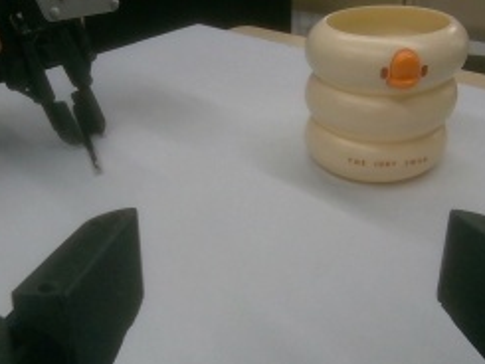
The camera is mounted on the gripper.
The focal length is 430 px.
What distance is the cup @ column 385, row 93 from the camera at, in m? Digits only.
0.263
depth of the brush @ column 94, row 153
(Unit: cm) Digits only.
36.3
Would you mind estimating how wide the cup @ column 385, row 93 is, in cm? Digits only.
9.8
